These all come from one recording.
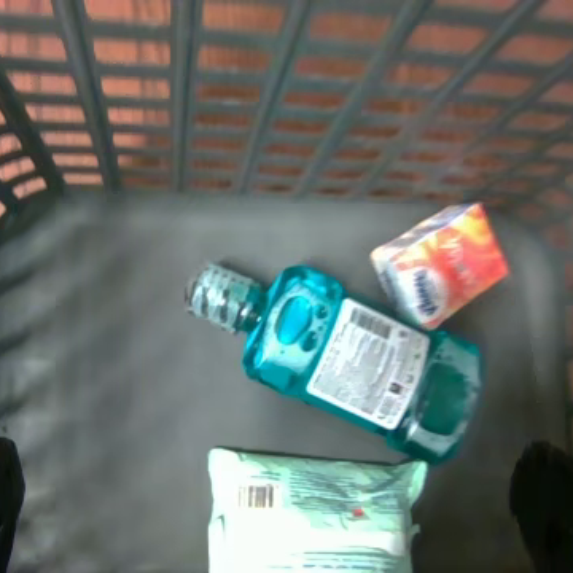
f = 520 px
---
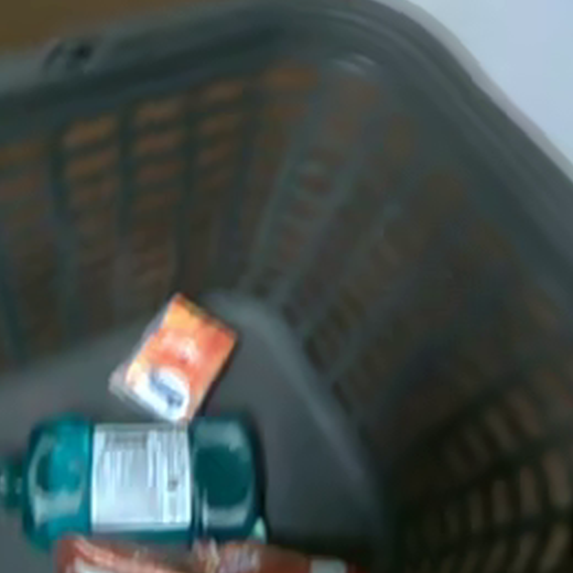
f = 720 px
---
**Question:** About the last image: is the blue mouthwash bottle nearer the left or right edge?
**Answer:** Left.

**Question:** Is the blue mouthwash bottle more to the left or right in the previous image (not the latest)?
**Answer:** Right.

